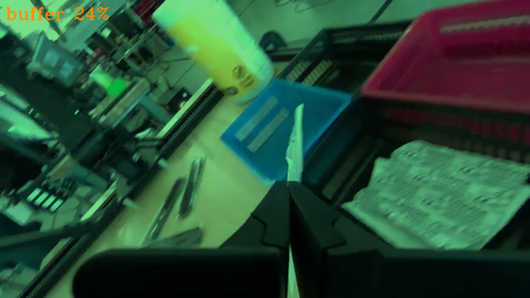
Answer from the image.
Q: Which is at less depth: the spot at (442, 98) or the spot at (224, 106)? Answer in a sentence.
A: The spot at (442, 98) is closer.
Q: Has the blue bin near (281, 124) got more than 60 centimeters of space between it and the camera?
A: no
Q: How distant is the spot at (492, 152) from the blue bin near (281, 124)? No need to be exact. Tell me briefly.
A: Around 24 centimeters.
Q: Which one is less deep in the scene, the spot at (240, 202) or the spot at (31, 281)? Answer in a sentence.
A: The spot at (240, 202) is closer to the camera.
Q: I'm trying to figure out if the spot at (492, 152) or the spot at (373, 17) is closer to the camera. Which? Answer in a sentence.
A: Pretty sure it's the spot at (492, 152).
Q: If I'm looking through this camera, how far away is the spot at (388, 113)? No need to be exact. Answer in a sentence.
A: It's roughly 23 centimeters from the lens.
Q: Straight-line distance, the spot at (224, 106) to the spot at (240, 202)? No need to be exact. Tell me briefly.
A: Approximately 29 centimeters.
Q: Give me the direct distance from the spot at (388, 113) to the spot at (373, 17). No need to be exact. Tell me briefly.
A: Roughly 226 centimeters in a straight line.
